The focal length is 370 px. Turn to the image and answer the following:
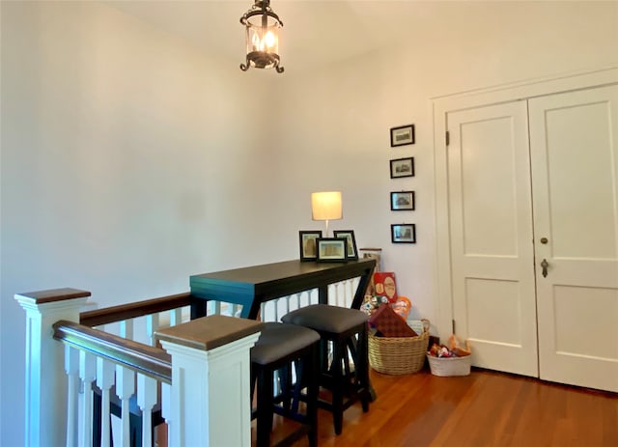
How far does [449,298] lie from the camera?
10.4 feet

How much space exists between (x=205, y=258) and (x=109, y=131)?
136cm

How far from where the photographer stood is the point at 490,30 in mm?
2994

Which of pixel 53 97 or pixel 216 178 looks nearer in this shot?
pixel 53 97

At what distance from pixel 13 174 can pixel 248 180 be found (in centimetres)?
212

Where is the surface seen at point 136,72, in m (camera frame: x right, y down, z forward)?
(-1.39, -1.21, 2.96)

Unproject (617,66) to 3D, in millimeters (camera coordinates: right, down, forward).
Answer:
(2144, -1094, 2551)

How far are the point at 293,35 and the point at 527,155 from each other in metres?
2.23

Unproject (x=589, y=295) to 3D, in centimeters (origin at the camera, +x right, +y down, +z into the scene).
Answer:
(203, 52, 266)

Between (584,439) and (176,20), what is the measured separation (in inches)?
159

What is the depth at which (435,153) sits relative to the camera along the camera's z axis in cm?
325

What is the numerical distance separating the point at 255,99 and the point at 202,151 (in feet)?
3.29

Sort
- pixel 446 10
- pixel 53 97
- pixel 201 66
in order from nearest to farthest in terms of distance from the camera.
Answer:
pixel 53 97 → pixel 446 10 → pixel 201 66

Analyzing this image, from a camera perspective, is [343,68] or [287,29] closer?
[287,29]

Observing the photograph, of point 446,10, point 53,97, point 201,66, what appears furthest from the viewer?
point 201,66

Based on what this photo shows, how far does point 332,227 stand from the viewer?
3.90 meters

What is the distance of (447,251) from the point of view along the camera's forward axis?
3.19 m

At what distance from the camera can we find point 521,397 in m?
2.56

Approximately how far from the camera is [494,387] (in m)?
2.72

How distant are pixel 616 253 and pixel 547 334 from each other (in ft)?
2.46

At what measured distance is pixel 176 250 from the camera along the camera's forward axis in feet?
10.6

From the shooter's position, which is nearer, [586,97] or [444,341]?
[586,97]

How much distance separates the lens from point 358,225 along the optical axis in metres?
3.66
